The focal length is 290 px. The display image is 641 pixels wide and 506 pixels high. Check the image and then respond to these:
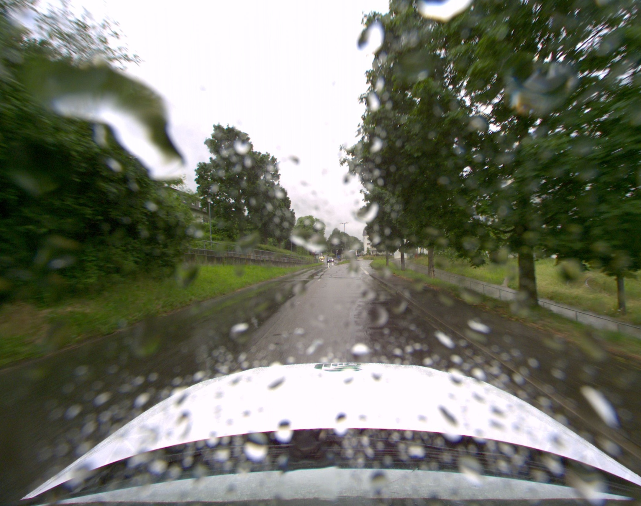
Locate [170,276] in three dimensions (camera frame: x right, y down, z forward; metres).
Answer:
(-5.80, 0.92, 11.41)

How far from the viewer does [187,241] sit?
11.7 m

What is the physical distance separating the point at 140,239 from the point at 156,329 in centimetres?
334

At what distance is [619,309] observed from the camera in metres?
15.1

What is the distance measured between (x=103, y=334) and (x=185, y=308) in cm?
301

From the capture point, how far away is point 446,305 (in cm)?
770

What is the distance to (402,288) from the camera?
10.9 m

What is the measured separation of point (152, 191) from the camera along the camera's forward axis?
8.14 m

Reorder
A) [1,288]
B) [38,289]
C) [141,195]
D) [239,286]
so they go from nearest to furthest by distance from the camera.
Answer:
[1,288] → [38,289] → [141,195] → [239,286]

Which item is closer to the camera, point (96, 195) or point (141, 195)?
point (96, 195)

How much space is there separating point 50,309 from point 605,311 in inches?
958

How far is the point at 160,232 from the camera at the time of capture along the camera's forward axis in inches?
400

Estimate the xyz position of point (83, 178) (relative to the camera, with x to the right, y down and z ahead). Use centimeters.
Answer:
(-560, -174, 710)

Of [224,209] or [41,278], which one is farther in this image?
[224,209]

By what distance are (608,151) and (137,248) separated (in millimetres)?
11489

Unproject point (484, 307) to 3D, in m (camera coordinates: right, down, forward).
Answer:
(4.15, 1.36, 7.00)

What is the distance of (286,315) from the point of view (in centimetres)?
717

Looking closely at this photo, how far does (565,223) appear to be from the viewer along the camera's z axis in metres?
5.29

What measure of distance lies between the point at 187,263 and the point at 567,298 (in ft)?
80.4

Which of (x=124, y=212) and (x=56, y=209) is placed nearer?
(x=56, y=209)

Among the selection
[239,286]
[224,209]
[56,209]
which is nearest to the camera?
[56,209]

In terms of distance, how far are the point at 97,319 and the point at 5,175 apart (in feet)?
10.0

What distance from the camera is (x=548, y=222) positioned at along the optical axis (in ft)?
23.6
